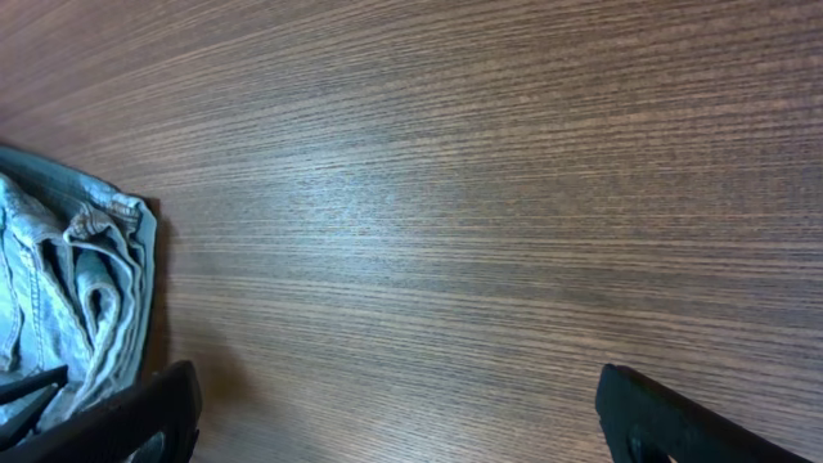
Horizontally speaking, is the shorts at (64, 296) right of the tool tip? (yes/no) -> no
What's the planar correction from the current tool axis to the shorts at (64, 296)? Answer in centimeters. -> 23.0 centimeters to the left and 8.3 centimeters down
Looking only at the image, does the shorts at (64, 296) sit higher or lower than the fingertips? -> higher
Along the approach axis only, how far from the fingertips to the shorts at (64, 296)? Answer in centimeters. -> 15.9 centimeters
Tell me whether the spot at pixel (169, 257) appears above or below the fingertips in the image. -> above
